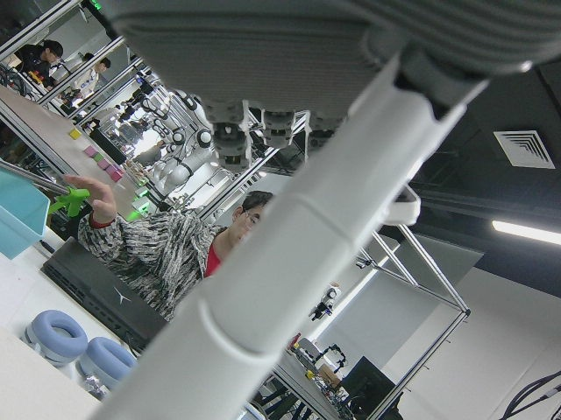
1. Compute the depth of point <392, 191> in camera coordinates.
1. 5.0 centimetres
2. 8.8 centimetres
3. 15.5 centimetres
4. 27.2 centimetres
2
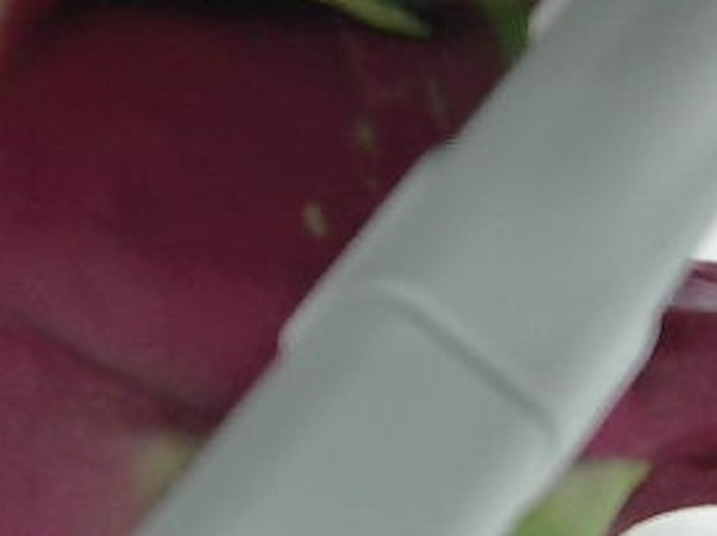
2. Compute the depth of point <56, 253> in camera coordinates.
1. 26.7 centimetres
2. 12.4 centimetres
2
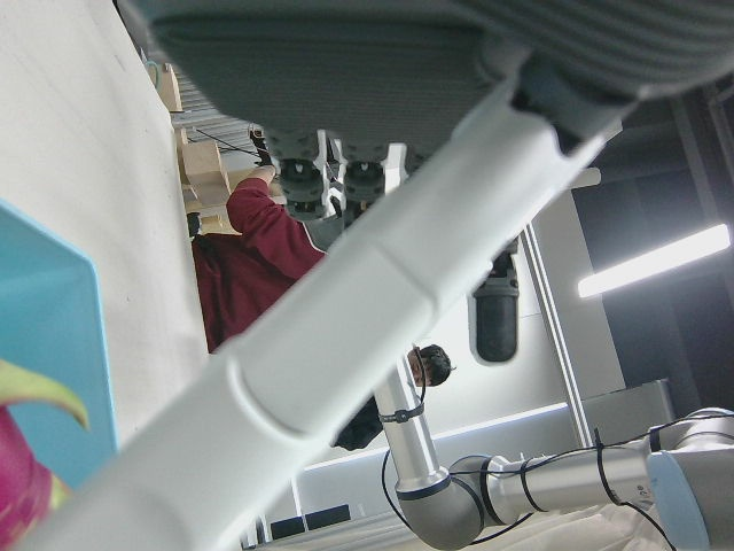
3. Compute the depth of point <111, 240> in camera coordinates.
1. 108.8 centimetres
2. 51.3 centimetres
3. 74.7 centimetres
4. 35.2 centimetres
3
